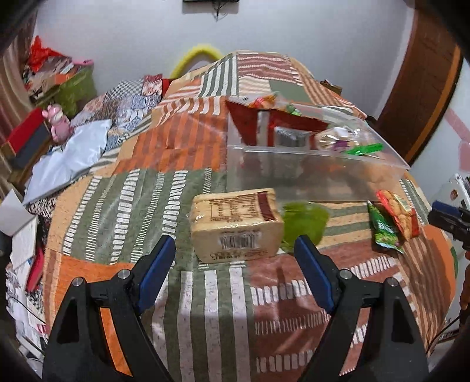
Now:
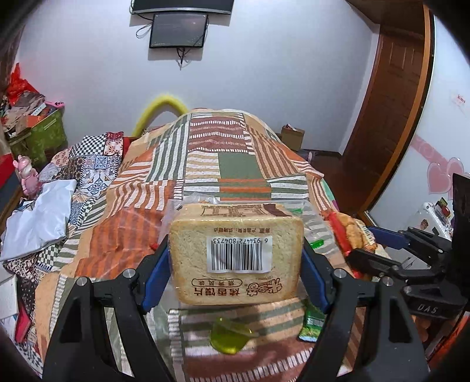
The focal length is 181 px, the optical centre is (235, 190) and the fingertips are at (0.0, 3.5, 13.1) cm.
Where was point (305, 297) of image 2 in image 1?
[367, 203]
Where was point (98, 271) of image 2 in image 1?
[144, 163]
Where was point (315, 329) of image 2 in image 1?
[390, 235]
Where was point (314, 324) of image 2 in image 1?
[386, 230]
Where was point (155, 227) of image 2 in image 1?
[210, 130]
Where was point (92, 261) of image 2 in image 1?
[136, 159]
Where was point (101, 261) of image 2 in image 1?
[148, 156]
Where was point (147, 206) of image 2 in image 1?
[201, 112]
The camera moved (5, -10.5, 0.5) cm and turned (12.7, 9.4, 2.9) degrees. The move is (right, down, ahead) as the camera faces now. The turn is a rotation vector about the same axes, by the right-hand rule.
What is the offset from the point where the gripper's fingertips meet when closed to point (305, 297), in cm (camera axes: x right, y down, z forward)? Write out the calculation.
In image 1: (367, 203)
Lens distortion: too large to triangulate
Estimated depth ≈ 22.6 cm
Right of the camera ≈ 10.6 cm
Down from the camera ≈ 16.4 cm
From the fingertips = (right, down, depth) - fingertips = (10.6, 16.4, 22.6) - (0.0, 3.5, 13.1) = (10.6, 12.9, 9.5) cm
Between the fingers? no
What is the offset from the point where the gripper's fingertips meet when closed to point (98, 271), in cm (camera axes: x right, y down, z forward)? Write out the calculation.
In image 1: (144, 163)
Lens distortion: too large to triangulate
Estimated depth ≈ 19.4 cm
Right of the camera ≈ -20.8 cm
Down from the camera ≈ 12.4 cm
From the fingertips = (right, down, depth) - fingertips = (-20.8, 12.4, 19.4) - (0.0, 3.5, 13.1) = (-20.8, 8.9, 6.3) cm
Between the fingers? no
